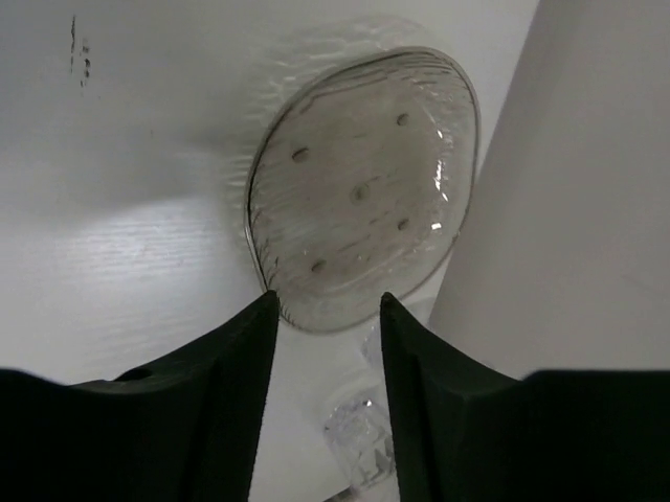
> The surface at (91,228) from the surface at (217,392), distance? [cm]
11.2
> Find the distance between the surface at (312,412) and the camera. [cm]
28.8
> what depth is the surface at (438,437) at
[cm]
5.2
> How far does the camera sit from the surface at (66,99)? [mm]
130
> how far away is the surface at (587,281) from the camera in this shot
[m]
0.256
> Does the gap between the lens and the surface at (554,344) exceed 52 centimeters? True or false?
false
